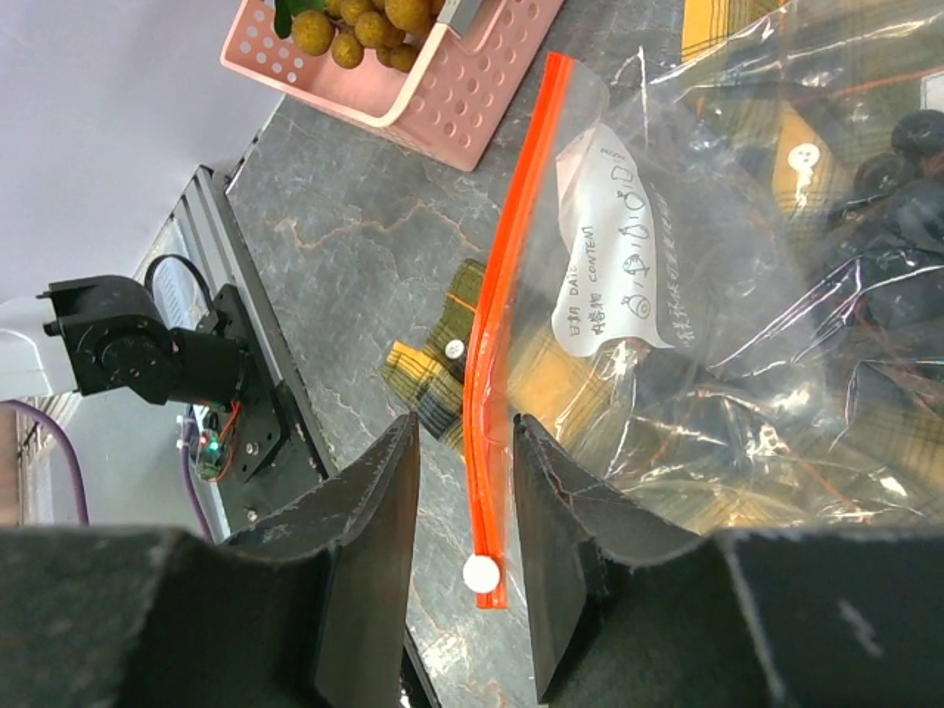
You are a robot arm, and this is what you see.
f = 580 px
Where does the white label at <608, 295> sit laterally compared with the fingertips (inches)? 2.3 in to the right
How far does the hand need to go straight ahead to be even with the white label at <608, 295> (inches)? ~3.3 in
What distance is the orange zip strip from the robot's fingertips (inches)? ~3.2 in
